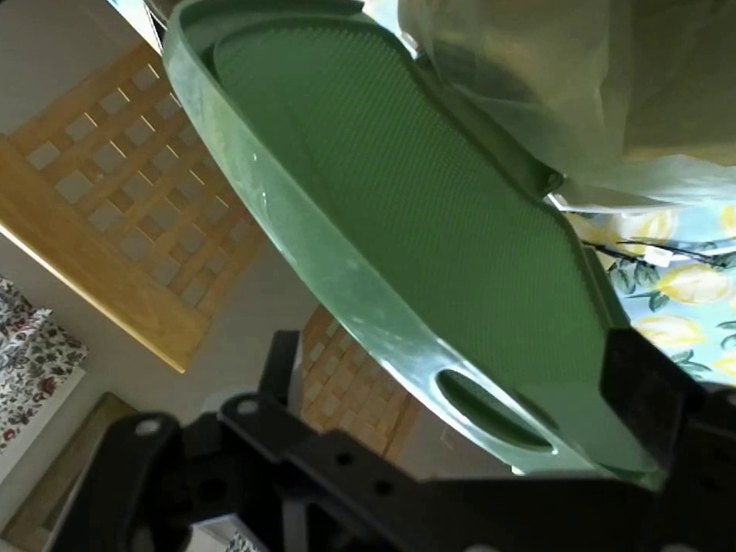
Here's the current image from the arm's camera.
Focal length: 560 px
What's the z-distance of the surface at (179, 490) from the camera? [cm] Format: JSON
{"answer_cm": 10.9}
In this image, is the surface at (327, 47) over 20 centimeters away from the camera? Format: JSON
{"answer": true}
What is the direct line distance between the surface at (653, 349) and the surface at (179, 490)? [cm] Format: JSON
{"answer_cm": 11.4}
